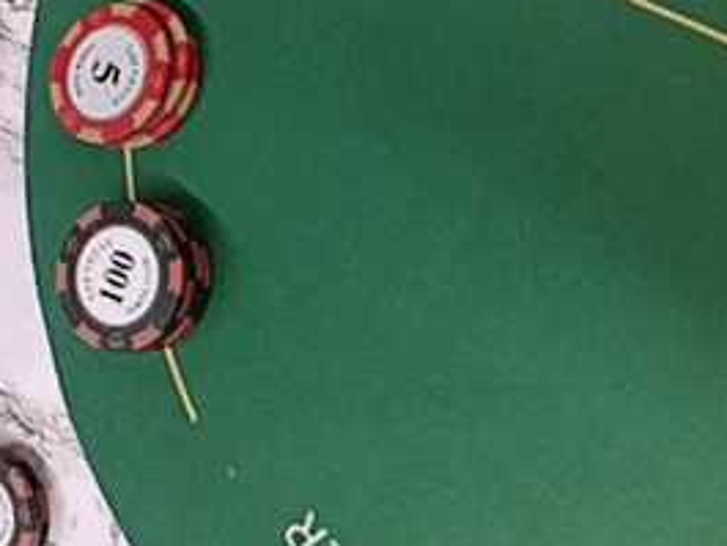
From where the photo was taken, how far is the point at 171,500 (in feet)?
0.814

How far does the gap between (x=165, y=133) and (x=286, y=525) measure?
0.359ft

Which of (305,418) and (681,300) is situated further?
(305,418)

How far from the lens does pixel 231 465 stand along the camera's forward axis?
0.243m

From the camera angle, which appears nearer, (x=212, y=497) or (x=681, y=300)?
(x=681, y=300)

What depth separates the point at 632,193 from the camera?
214 millimetres

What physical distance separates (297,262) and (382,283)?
0.076 feet

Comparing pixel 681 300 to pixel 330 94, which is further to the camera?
pixel 330 94

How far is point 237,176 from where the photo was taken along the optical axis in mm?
247

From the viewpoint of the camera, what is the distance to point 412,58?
23.3 cm

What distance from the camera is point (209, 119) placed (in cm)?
25.0

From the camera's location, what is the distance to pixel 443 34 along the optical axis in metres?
0.231

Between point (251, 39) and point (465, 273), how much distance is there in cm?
8.6

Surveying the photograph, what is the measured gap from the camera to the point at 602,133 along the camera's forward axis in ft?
0.712

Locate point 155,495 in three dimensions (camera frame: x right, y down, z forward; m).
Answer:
(-0.056, 0.061, 0.250)

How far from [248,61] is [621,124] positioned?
0.099 metres

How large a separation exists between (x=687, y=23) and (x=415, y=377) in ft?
0.352

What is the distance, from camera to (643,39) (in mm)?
215

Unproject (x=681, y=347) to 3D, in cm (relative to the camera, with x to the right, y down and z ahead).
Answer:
(7.3, 1.7, 20.9)

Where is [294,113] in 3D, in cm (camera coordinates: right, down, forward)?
(-1.8, -4.1, 24.2)

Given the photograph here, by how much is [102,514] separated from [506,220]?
0.139 metres
